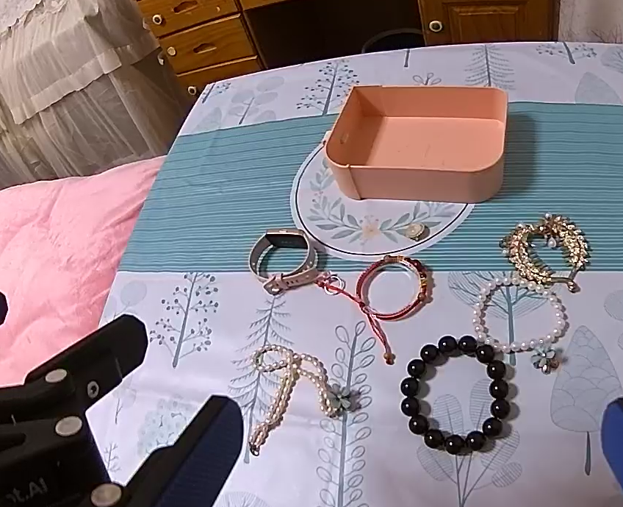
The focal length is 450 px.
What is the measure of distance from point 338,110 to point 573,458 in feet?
1.537

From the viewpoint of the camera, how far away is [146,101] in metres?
1.423

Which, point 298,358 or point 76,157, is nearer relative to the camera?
point 298,358

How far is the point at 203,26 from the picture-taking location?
1.217 m

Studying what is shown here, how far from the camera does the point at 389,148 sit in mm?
480

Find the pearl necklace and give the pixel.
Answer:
(283,396)

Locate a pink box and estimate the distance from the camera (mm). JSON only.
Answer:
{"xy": [422, 151], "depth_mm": 461}

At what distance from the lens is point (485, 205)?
39.9cm

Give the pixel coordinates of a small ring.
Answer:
(416, 229)

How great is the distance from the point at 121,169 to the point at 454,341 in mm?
831

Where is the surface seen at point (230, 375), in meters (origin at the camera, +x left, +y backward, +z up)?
(0.077, -0.397, -0.109)

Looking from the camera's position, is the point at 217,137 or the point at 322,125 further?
the point at 217,137

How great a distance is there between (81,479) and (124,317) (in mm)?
68

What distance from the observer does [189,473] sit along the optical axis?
0.088m

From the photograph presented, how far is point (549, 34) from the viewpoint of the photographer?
3.115 feet

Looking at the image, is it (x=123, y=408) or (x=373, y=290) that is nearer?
(x=373, y=290)

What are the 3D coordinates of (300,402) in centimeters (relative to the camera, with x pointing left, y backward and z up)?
(1.2, -35.9, -12.2)

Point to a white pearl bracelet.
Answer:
(521, 313)

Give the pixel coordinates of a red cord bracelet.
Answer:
(392, 288)

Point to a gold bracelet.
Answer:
(546, 243)

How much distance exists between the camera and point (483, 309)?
1.129ft

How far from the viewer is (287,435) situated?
0.347 meters

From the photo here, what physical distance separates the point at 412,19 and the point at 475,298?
1330 millimetres
